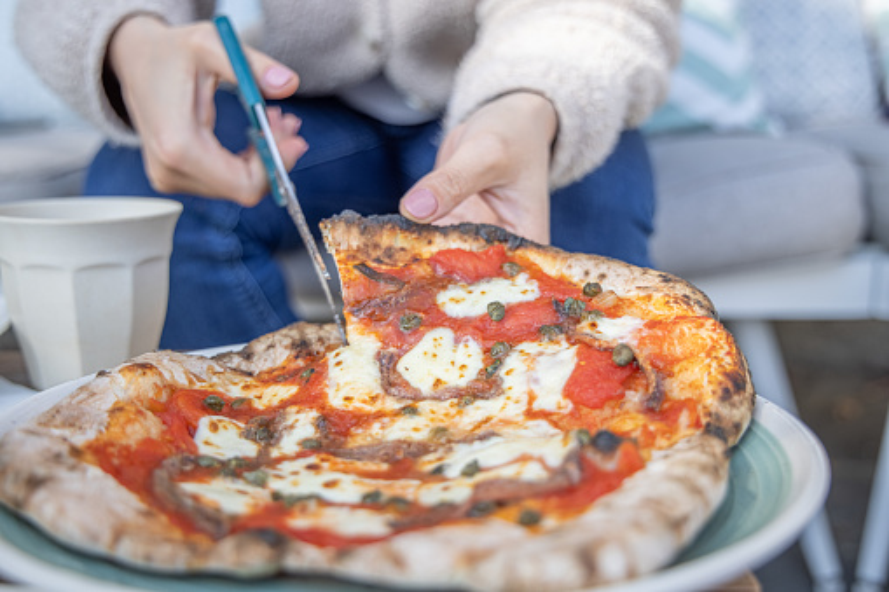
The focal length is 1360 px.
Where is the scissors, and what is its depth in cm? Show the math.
Position in the image: (273, 156)
Opposite edges: (217, 16), (346, 341)
Apparent span = √((346 - 217)² + (341 - 16)²) = 350 px
Physical span ≈ 17.7 cm
Depth = focal length · physical span / apparent span = 1360 · 17.7 / 350 = 68.8 cm
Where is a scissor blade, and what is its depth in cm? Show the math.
Position in the image: (296, 212)
Opposite edges: (254, 105), (348, 341)
Apparent span = √((348 - 254)² + (341 - 105)²) = 254 px
Physical span ≈ 12.7 cm
Depth = focal length · physical span / apparent span = 1360 · 12.7 / 254 = 68.0 cm
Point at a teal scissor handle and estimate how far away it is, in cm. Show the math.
Position in the image: (252, 103)
Opposite edges: (222, 16), (283, 205)
Apparent span = √((283 - 222)² + (205 - 16)²) = 199 px
Physical span ≈ 10.0 cm
Depth = focal length · physical span / apparent span = 1360 · 10.0 / 199 = 68.3 cm
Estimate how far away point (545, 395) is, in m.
0.528
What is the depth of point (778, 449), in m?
0.499
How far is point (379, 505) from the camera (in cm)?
47.1
